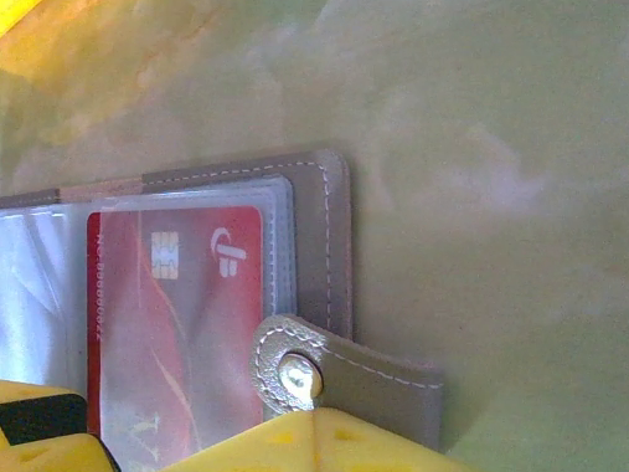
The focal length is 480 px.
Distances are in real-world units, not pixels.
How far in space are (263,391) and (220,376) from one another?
0.053 ft

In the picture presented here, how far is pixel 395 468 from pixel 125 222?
9.5 centimetres

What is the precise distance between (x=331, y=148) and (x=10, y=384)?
111 mm

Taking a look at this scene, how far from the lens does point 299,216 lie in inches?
4.03

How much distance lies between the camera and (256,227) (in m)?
0.104

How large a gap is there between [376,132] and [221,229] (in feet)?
0.134

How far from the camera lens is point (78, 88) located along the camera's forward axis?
15.1 centimetres

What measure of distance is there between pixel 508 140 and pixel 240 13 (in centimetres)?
7.1

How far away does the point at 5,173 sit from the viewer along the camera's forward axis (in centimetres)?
17.5

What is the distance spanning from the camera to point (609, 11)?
0.245 feet

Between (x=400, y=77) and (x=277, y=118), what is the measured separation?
2.9 cm

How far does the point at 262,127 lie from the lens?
4.35 inches

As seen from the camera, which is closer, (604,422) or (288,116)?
(604,422)

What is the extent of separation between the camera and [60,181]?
155mm

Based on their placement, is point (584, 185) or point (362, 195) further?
point (362, 195)

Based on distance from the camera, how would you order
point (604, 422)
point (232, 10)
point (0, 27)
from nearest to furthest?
point (604, 422)
point (232, 10)
point (0, 27)

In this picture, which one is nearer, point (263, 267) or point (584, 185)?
point (584, 185)

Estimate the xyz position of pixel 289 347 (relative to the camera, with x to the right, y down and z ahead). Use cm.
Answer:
(-0.5, 2.1, 9.3)

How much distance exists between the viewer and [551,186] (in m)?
0.078

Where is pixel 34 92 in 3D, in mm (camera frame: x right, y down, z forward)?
(-97, -50, 166)

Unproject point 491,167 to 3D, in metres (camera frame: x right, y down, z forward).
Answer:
(0.030, -0.012, 0.083)

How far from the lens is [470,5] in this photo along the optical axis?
86mm

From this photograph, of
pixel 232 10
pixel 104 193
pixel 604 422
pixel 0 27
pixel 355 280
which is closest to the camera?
pixel 604 422
